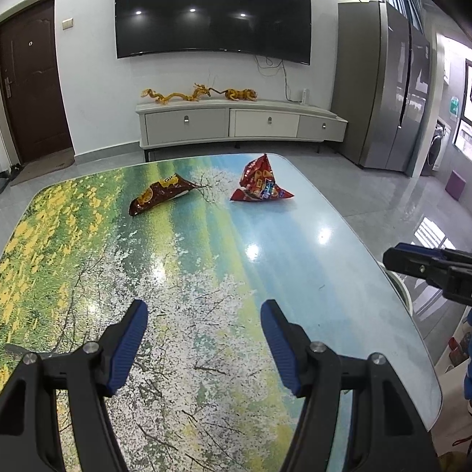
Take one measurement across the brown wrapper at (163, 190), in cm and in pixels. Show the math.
Real span ~ 9.7 cm
Opposite edges: (129, 205), (187, 180)
Span in pixels = sqrt((187 - 129)**2 + (205 - 180)**2) = 63 px
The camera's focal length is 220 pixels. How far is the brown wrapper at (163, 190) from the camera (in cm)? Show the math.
Depth = focal length * real span / span in pixels = 220 * 9.7 / 63 = 33.9 cm
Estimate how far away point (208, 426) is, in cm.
13.5
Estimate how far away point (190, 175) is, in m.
0.403
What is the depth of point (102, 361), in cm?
6.7
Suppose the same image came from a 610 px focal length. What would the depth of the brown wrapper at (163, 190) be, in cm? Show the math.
Depth = focal length * real span / span in pixels = 610 * 9.7 / 63 = 93.9 cm
